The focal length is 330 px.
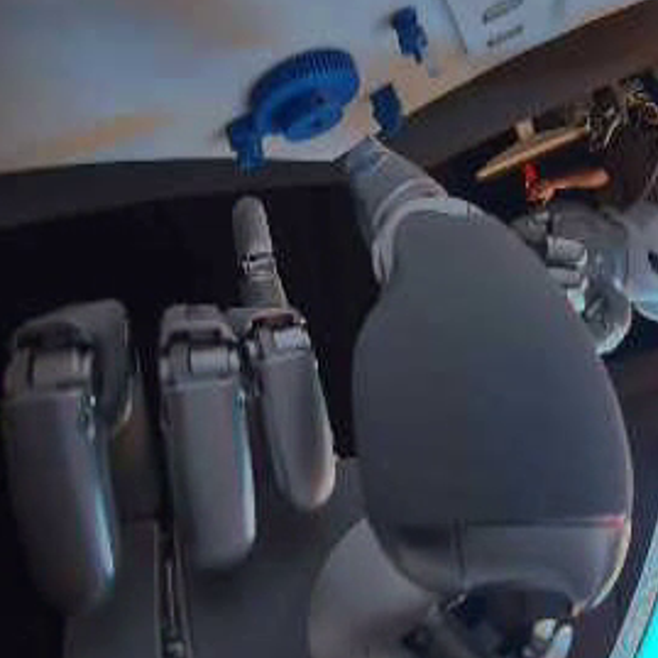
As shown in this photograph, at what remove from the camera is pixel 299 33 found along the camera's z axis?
115mm

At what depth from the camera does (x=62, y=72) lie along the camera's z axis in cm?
7.5

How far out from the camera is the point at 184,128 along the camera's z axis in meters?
0.15

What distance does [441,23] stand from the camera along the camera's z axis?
5.34 inches

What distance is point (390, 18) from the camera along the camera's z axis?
0.403 feet

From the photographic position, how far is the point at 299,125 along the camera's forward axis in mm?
158

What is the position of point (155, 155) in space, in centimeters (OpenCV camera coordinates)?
(-10.0, -7.6, 16.1)

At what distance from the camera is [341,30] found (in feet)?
0.40

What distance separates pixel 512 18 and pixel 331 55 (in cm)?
10.6

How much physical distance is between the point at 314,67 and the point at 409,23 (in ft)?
0.16

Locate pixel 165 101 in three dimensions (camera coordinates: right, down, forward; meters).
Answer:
(-0.075, -0.079, 0.122)

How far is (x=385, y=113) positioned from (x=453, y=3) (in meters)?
0.09

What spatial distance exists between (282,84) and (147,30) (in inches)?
2.66

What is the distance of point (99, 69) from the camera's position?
8.5 cm

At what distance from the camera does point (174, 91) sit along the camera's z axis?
11.9cm

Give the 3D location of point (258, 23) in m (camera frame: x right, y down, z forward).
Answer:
(-0.028, -0.092, 0.101)
